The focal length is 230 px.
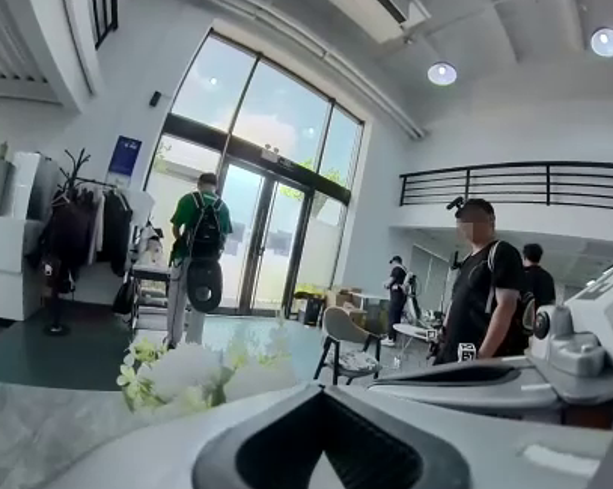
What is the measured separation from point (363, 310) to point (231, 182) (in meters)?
2.90

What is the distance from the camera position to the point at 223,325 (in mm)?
2831

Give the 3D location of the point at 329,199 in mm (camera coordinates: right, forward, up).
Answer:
(406, 4118, 829)

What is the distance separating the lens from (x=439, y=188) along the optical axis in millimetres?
4095

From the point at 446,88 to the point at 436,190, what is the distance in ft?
8.35

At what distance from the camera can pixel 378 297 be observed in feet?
12.71

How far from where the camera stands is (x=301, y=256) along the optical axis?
384.1 centimetres

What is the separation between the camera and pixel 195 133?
2.87 m

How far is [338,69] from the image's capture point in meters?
3.50

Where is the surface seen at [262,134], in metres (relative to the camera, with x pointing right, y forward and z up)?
(-0.684, 3.409, 1.724)

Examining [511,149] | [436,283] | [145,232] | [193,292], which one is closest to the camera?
[193,292]

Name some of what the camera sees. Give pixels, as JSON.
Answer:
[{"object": "flowers", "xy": [192, 369]}]

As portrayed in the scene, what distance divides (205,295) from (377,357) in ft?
4.86

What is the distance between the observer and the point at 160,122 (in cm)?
243.3

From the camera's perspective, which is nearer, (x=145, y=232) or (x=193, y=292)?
(x=193, y=292)

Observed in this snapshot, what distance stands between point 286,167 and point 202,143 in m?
1.32

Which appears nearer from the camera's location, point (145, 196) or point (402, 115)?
point (145, 196)

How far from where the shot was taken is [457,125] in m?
3.94
